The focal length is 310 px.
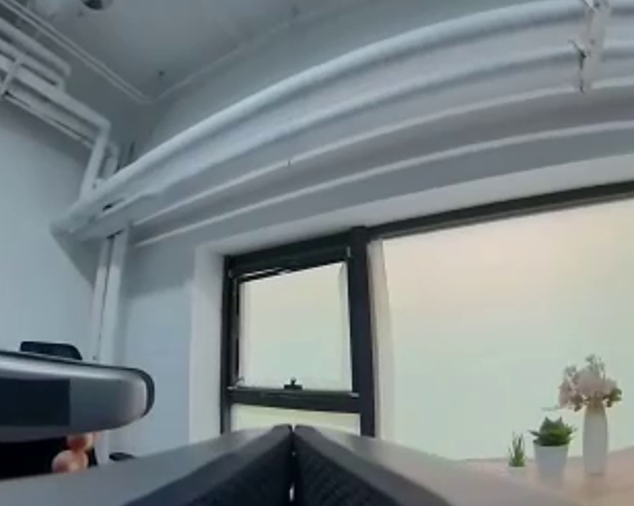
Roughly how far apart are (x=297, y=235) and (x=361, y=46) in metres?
1.137

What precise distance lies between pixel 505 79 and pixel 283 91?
31.24 inches

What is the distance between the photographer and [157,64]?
6.844 ft

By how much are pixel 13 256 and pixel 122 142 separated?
1214mm

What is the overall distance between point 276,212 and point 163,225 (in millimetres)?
968

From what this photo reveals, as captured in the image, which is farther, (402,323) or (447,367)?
(402,323)

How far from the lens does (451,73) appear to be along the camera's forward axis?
100.0 cm

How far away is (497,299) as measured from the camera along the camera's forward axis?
1.364m

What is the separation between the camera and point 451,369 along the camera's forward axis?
1369 millimetres

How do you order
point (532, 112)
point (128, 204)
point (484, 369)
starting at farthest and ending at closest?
1. point (128, 204)
2. point (484, 369)
3. point (532, 112)

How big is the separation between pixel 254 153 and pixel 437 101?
781 millimetres

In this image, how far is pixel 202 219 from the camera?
1.875 m

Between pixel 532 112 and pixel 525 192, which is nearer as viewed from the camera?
pixel 532 112

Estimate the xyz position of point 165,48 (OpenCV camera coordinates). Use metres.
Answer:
(-1.100, -1.556, 1.966)

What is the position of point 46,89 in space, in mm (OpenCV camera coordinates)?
(-1777, -1139, 1538)

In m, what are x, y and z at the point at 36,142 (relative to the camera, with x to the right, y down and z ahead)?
(-2.092, -0.877, 1.780)

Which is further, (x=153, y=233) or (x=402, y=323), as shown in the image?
(x=153, y=233)

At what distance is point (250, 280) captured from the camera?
1.982m

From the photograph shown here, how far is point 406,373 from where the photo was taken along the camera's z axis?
1459 millimetres

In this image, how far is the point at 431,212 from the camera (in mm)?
1541

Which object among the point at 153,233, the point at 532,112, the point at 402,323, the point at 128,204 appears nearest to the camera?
the point at 532,112

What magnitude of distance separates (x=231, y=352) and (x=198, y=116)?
166.3cm

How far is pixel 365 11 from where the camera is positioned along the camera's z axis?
166.3cm
